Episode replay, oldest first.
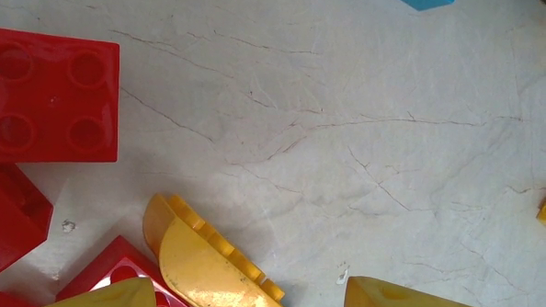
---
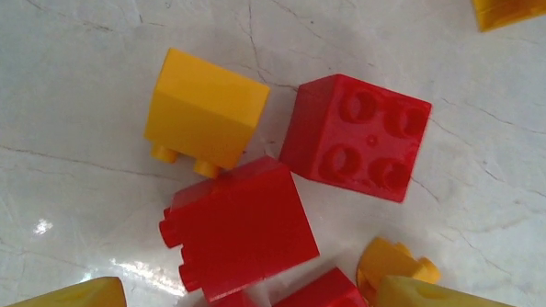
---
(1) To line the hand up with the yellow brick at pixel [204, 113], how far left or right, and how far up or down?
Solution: Lining the jaws up with the yellow brick at pixel [204, 113] requires a translation of 0.013 m left and 0.038 m up.
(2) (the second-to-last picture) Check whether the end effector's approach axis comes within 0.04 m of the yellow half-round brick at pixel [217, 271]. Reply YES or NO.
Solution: YES
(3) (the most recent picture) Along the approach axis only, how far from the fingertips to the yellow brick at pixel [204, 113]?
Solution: The approach depth from the fingertips to the yellow brick at pixel [204, 113] is about 0.034 m.
